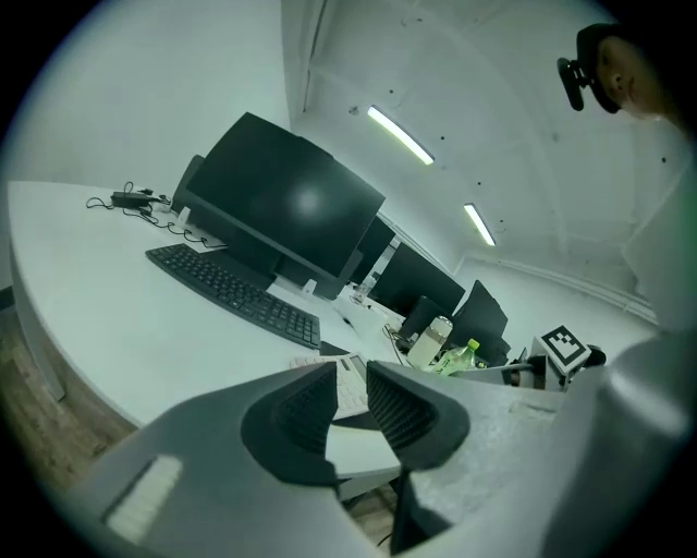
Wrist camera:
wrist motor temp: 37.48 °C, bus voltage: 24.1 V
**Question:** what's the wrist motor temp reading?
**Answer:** 37.48 °C

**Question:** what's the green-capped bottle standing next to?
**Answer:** It's next to a pale cream-coloured bottle or tumbler on the desk.

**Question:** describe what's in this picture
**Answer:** A wrist or hand-held gripper camera looks over a white office desk with black monitors, a black keyboard, a calculator between the gripper fingers and some bottles, with a person in a cap at the upper right.

**Question:** Tell me how much more distant the surface at (297, 252) is than the calculator at (346, 385). Use centimeters.
**Answer:** 19.1 cm.

**Question:** Is the surface at (315, 376) more remote from the camera than the surface at (223, 287)?
**Answer:** No.

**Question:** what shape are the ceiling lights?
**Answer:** They're long, thin rectangular strips.

